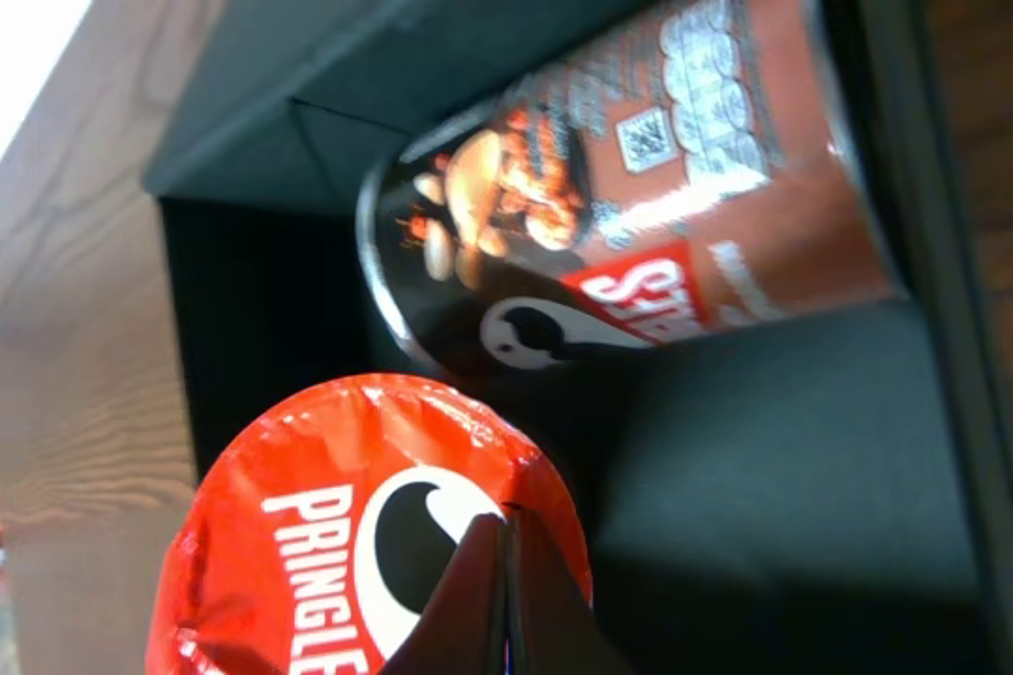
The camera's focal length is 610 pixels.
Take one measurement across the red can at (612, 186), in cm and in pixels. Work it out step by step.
True span ≈ 5.8 cm
Edges: (584, 47), (645, 347)
Span in pixels = √((645 - 584)² + (347 - 47)²) = 306 px
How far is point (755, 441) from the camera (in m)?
0.15
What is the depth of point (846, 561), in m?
0.14
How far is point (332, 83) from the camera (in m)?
0.14
